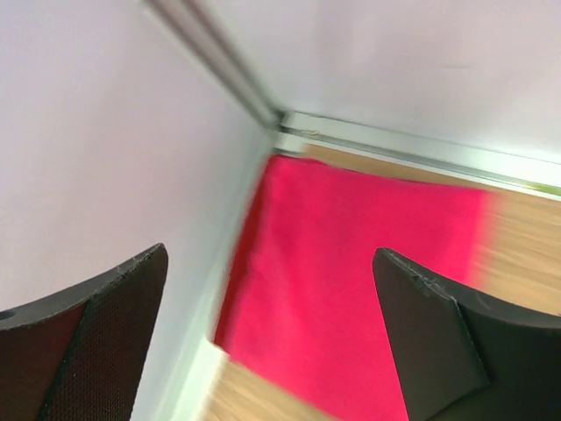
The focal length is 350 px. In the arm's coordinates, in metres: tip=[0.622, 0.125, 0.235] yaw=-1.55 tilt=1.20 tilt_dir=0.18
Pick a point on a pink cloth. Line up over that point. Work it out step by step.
Pink cloth: at (307, 328)
Where the gripper would land: (355, 288)
Offset right in the image: about -0.050 m
Offset up in the image: about -0.037 m
Image right, in the arm's axes = (cos(yaw), sin(yaw)) = (cos(-1.55), sin(-1.55)) = (0.021, -1.000)
Image up, in the arm's axes = (-sin(yaw), cos(yaw)) = (1.000, 0.021)
Move = offset right * image right + offset up * image up = -0.050 * (0.021, -1.000) + (-0.037) * (1.000, 0.021) = (-0.038, 0.049) m
Target = tip + move = (0.622, 0.125) + (-0.038, 0.049) = (0.584, 0.174) m
Length of the move = sqrt((-0.038)^2 + 0.049^2) = 0.062 m
Lined up to begin with (within 0.02 m)? 0.062 >= 0.02, so no
